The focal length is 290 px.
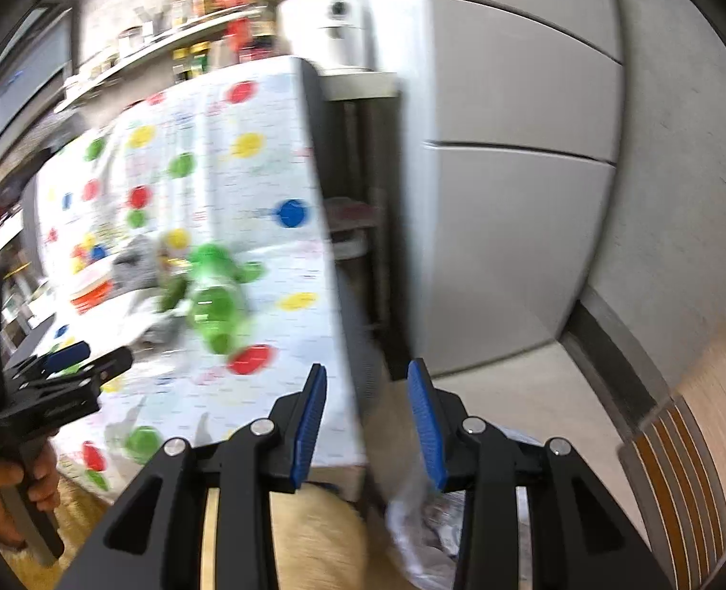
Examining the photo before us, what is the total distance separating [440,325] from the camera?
0.657 meters

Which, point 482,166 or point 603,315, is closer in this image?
point 482,166

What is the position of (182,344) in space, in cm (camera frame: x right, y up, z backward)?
(-22.6, -6.1, -31.5)

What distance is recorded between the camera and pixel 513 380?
743 millimetres

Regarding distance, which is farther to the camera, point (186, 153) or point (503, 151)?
point (503, 151)

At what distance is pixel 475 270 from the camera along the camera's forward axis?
572 mm

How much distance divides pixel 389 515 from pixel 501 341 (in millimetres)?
583

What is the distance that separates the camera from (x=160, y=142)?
0.369 metres

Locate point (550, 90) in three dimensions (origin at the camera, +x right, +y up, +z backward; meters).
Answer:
(0.335, 0.371, -0.350)

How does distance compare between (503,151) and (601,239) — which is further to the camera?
(601,239)

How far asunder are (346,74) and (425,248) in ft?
1.205

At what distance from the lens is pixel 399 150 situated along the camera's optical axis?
568 mm

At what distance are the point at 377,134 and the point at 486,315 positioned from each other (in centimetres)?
47.7

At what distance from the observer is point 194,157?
15.39 inches

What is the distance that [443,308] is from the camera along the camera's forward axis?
0.622 m

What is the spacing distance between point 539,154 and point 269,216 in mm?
494

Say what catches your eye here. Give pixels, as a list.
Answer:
- wooden slatted chair (677,480)
- clear plastic bag (424,533)
- beige cushion (319,542)

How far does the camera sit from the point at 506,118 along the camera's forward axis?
386 millimetres
